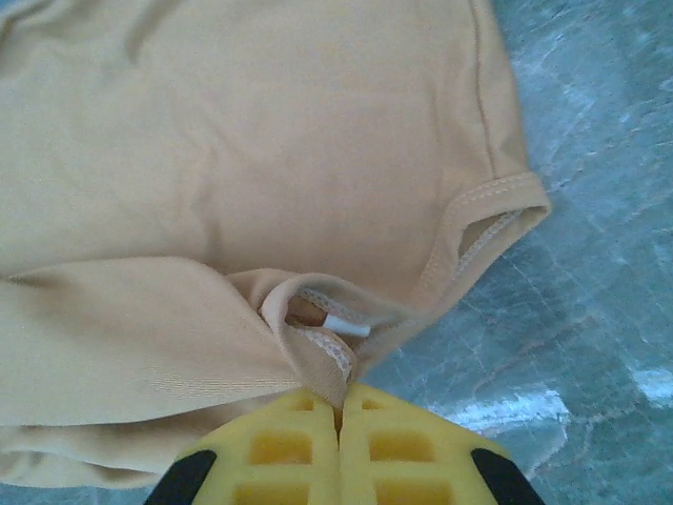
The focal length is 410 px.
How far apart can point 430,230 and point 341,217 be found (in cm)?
4.1

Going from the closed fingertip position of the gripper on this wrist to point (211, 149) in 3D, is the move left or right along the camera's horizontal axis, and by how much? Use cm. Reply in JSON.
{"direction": "left", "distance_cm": 6.5}

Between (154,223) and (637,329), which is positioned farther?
(154,223)

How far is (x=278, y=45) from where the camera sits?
0.19 m

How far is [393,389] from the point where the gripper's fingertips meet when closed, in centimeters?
10.7

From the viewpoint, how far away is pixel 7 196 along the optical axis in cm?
25.4

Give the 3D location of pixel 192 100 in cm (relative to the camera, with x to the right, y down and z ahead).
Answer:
(-7.4, -7.5, 20.6)

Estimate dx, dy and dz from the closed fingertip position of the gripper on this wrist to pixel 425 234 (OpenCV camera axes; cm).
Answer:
(3.6, -4.2, 8.3)

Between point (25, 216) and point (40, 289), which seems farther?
point (25, 216)

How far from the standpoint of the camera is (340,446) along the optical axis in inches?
2.55

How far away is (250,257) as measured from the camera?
207 mm

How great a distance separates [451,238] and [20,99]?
0.26m

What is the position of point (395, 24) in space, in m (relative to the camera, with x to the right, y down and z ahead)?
(0.023, -0.093, 0.170)

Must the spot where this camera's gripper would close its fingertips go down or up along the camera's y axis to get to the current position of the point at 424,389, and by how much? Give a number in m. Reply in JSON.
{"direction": "down", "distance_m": 0.029}

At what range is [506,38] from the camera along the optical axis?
0.518 feet

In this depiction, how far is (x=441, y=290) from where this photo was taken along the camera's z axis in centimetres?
15.9

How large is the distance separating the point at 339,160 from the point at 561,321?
0.12 m

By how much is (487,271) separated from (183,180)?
0.512 ft

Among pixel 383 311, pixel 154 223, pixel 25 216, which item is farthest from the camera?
pixel 25 216

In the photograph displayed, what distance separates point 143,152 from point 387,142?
0.13m

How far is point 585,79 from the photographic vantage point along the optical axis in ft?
0.50

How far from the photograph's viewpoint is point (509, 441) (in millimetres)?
178

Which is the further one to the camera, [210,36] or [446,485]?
[210,36]

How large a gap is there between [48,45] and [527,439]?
320 mm

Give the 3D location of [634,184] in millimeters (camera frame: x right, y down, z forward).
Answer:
(109, -24, 151)

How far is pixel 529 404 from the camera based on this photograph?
0.17 meters

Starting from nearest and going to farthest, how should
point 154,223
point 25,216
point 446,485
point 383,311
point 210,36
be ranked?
point 446,485 < point 383,311 < point 210,36 < point 154,223 < point 25,216
